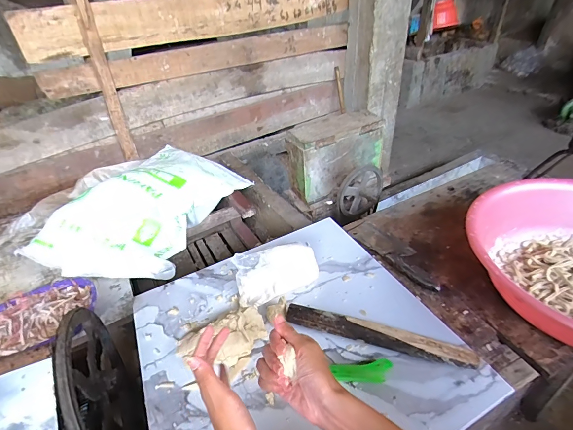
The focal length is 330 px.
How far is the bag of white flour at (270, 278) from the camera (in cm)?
64.4
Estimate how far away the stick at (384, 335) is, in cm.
54.4
